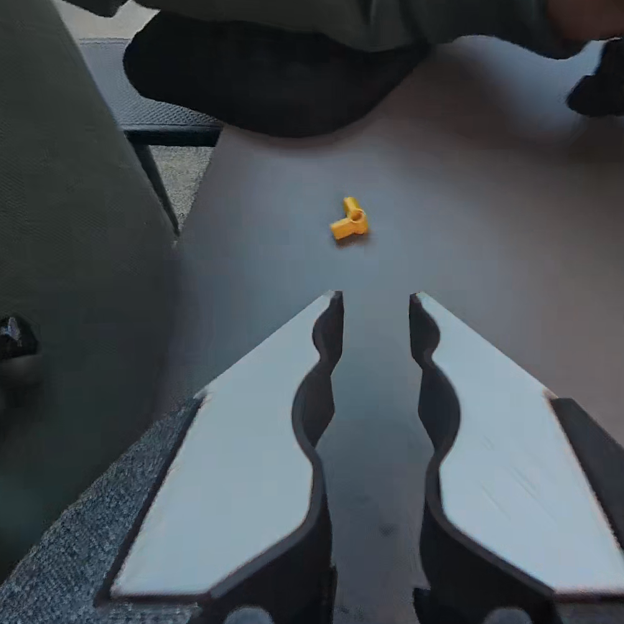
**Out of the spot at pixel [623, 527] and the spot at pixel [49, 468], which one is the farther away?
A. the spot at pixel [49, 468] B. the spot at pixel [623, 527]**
A

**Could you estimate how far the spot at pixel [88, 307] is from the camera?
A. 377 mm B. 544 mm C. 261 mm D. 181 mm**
D

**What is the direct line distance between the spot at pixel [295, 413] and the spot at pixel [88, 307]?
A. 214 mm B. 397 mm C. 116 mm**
C

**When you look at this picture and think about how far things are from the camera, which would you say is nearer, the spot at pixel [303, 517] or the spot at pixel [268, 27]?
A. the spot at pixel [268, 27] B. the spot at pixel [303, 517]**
B

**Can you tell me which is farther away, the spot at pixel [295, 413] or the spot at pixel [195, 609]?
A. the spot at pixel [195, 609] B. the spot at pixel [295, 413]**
B

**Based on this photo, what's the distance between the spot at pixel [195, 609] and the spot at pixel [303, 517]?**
17 mm

